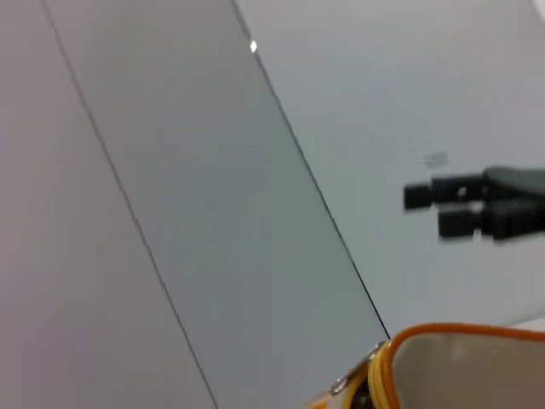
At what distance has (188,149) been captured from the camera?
68.3 cm

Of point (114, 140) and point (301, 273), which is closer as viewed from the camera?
point (114, 140)

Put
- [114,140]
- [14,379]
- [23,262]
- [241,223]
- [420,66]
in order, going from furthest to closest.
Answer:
[420,66] → [241,223] → [114,140] → [23,262] → [14,379]

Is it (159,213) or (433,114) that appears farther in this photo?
(433,114)

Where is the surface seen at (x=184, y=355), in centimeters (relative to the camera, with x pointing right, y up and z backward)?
(-8.6, -15.5, -54.2)

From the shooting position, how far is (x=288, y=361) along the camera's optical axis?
25.92 inches

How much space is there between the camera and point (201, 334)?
0.572 meters

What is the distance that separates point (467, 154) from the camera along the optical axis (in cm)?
76.7

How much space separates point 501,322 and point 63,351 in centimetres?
61.8

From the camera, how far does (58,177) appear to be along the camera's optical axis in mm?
517

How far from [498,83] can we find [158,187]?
489mm

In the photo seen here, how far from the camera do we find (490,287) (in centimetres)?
77.9

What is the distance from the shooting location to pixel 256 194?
2.478 feet

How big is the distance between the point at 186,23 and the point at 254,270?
1.289 ft

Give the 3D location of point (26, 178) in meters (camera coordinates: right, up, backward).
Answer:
(-0.224, 0.027, -0.490)

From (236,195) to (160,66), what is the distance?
7.96 inches

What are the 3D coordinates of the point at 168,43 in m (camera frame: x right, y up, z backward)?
(-0.140, 0.233, -0.741)

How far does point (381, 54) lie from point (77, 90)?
0.464 meters

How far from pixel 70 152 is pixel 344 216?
486 millimetres

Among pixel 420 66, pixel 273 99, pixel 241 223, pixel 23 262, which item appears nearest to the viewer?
pixel 23 262

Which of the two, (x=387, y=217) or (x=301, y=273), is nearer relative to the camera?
(x=301, y=273)

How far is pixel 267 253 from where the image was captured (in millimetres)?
720

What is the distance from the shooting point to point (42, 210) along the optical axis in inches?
19.27
